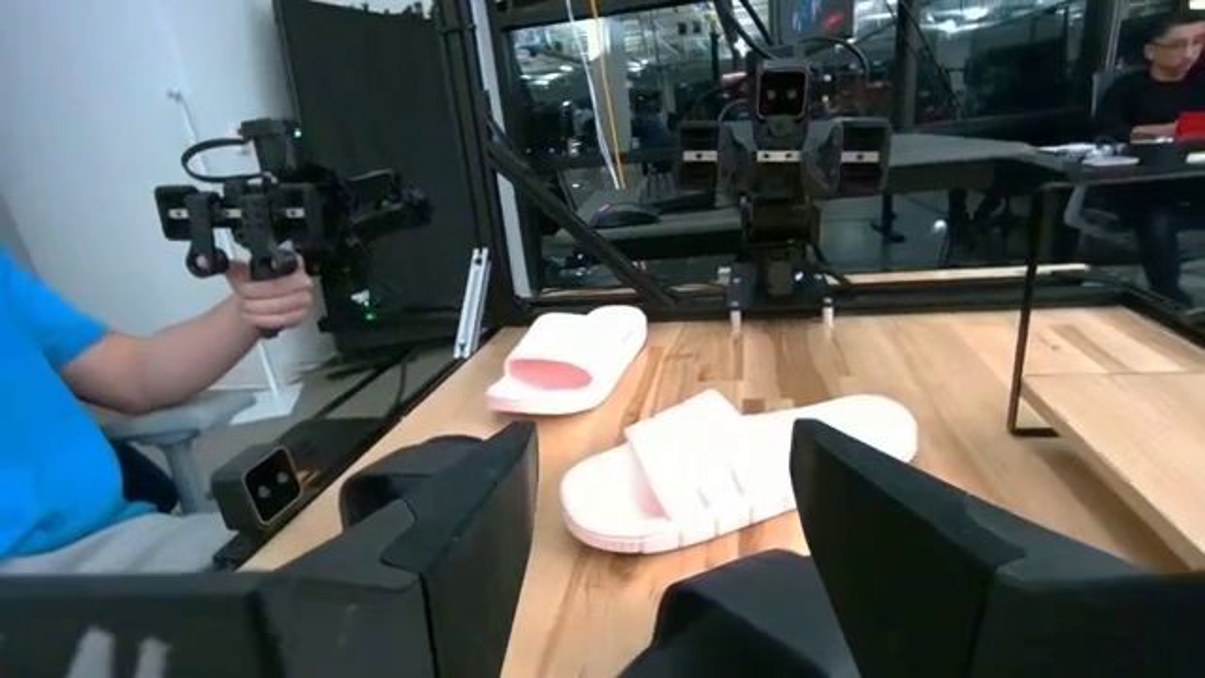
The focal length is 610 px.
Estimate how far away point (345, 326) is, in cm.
86.2
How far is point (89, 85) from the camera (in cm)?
238.1
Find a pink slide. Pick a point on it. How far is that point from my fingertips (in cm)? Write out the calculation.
Where the fingertips would meet: pixel (674, 445), depth ≈ 10.9 cm
Pink slide: pixel (684, 486), depth ≈ 35.7 cm
Forward = object depth − fingertip depth = 35.7 − 10.9 = 24.8 cm
Right of the fingertips ≈ 3.0 cm
Down from the fingertips ≈ 6.7 cm
Distance = √(forward² + right² + down²) = √(24.8² + 3.0² + 6.7²) = 25.9 cm
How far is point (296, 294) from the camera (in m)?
0.65
